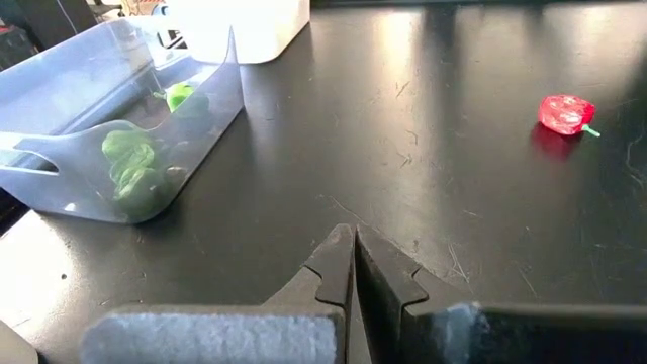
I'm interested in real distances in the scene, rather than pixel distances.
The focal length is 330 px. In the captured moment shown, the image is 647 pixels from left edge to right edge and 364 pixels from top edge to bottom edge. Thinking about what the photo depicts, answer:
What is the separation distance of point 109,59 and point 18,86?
3.51 inches

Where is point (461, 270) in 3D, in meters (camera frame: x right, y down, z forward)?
(0.075, 0.047, 0.179)

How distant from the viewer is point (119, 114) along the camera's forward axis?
1.102 ft

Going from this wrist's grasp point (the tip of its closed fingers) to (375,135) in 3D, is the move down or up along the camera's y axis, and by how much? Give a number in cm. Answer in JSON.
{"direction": "up", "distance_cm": 6.0}

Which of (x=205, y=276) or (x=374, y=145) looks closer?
(x=205, y=276)

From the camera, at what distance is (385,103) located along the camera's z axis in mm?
315

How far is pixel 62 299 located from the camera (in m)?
0.186

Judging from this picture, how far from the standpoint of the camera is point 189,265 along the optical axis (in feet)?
0.643

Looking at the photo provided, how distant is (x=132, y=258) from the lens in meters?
0.203

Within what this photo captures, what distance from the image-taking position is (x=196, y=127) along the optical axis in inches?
10.13

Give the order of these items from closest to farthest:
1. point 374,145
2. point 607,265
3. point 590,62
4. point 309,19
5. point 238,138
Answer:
point 607,265, point 374,145, point 238,138, point 590,62, point 309,19

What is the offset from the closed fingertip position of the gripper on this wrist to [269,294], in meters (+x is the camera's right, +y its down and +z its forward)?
(-0.041, 0.041, 0.069)

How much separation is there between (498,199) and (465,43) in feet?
0.876

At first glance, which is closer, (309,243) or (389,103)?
(309,243)

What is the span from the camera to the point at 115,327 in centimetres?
3.4

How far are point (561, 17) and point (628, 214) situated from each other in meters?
0.365

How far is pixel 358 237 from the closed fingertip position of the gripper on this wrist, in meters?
0.017

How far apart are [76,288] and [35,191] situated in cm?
7.9

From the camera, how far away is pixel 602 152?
0.241 metres

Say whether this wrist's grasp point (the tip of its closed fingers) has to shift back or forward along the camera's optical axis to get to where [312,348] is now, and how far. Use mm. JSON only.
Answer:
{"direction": "back", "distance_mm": 74}

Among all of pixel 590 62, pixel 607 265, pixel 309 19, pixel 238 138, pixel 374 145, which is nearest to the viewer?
pixel 607 265

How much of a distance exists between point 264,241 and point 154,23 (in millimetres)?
258

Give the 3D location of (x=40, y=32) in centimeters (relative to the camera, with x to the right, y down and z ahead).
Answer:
(-219.4, -117.2, 250.1)

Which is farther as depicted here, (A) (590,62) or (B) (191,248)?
(A) (590,62)

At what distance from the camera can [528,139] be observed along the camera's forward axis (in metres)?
0.259

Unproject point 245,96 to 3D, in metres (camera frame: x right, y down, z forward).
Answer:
(-0.086, -0.094, 0.349)

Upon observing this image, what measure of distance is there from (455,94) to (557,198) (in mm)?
146
